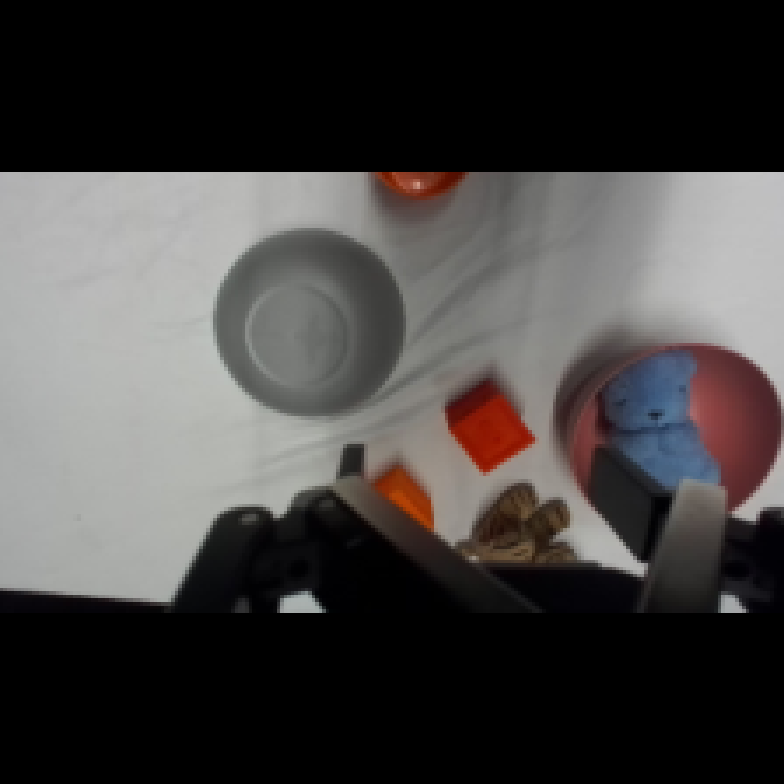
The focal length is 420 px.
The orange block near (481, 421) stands 5.1 cm high.
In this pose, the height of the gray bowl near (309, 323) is 6.5 cm.
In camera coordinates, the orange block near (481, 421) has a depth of 37.9 cm.
